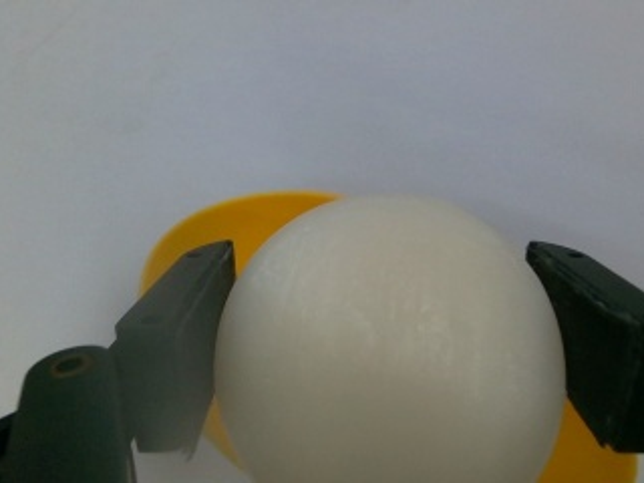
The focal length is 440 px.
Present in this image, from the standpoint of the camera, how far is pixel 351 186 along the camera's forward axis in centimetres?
18.9

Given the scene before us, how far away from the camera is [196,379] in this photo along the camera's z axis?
0.245ft

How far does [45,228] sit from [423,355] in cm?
19.4

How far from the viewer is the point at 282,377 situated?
0.222ft

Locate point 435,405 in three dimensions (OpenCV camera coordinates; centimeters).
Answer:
(1.7, 2.4, 6.3)

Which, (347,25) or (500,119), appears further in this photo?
(347,25)

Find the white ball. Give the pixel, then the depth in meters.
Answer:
(387,343), 0.065 meters

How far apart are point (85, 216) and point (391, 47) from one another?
0.17m

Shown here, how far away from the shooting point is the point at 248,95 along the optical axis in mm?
219

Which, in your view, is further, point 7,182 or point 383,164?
point 7,182

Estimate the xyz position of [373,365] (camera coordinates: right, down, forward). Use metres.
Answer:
(0.008, 0.018, 0.064)

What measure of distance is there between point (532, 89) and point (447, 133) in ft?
0.16

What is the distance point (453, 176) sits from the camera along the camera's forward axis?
0.610 ft

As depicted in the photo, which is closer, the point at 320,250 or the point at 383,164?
the point at 320,250

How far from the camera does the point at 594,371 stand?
0.07 metres

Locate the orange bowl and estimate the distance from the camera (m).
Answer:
(216, 228), 0.119 m

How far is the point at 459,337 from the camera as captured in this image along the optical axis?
0.07 metres

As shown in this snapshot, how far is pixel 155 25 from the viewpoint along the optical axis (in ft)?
0.82

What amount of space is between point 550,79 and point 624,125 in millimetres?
39
